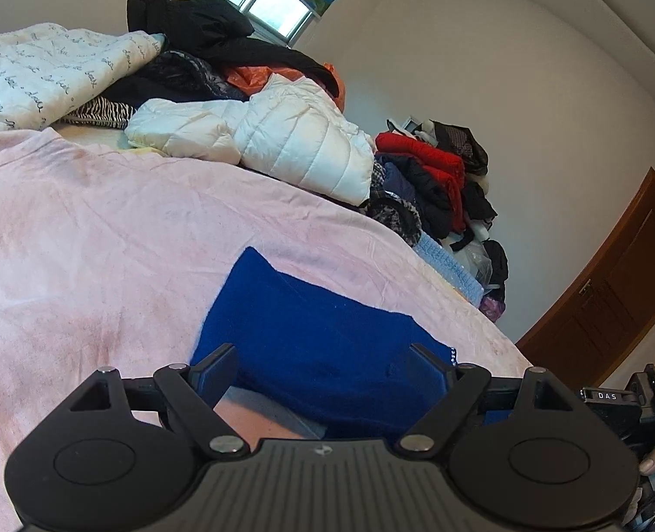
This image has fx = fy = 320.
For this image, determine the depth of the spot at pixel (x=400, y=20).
2.07 metres
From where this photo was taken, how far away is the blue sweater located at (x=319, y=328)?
0.27 metres
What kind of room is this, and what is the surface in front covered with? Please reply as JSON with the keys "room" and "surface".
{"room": "bedroom", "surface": "pale pink sheet"}
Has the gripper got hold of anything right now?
No, its fingers look open around a piece of cloth, without clearly gripping it.
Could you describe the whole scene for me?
A black gripper reaches over a bed with a pale pink cover, where a dark blue piece of fabric lies. Behind it are a white puffy item, a white printed cover and a tall heap of mixed clothes against a plain wall. A brown door is on the right and a small bright window is at the top.
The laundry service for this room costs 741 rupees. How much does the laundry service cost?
The laundry service costs 741 rupees.
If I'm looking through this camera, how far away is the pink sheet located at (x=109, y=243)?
0.23 metres
